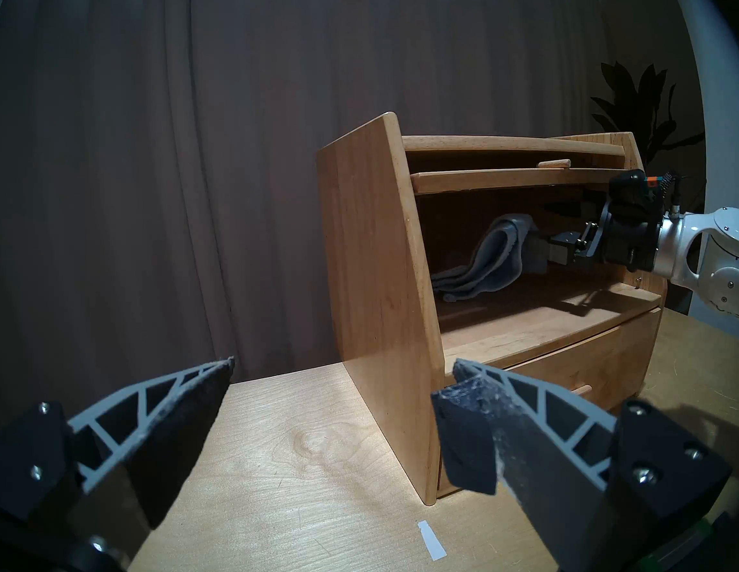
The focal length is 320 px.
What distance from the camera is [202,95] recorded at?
0.841m

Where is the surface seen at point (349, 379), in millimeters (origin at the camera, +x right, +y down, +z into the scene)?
(-34, 167, 556)

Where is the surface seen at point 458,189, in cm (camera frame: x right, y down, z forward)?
(8.4, -8.9, 28.7)

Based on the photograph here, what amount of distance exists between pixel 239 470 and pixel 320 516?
12.8 centimetres

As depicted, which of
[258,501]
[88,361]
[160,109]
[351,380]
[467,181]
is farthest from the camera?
[88,361]

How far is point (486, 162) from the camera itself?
35.8 centimetres

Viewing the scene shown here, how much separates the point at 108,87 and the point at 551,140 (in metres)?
1.138

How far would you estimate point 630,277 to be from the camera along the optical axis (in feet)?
1.433

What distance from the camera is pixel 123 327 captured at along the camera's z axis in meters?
0.921

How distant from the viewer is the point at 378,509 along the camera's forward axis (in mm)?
324

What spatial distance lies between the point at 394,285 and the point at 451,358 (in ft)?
0.295

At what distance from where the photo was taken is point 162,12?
720mm

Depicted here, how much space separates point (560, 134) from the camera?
1.270 m

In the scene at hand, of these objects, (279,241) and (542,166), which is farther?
(279,241)

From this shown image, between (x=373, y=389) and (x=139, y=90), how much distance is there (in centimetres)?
105.1

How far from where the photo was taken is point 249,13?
829mm

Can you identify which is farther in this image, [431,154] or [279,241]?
[279,241]

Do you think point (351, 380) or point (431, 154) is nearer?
point (431, 154)

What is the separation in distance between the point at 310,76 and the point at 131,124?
57.5 cm

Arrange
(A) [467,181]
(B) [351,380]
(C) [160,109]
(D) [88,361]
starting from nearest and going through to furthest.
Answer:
1. (A) [467,181]
2. (B) [351,380]
3. (C) [160,109]
4. (D) [88,361]

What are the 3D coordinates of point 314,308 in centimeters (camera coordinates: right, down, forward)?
(-19.9, 8.2, 113.7)

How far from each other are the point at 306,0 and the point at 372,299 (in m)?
1.099

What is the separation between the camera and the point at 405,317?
0.981ft
